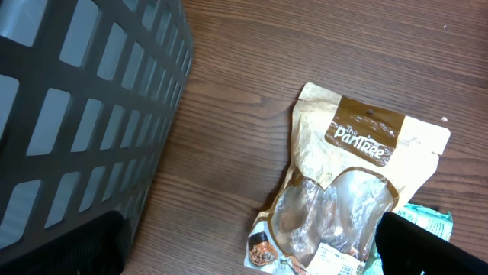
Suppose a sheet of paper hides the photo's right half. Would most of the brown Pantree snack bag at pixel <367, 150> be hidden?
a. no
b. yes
b
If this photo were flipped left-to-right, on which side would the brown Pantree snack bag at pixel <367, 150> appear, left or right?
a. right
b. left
b
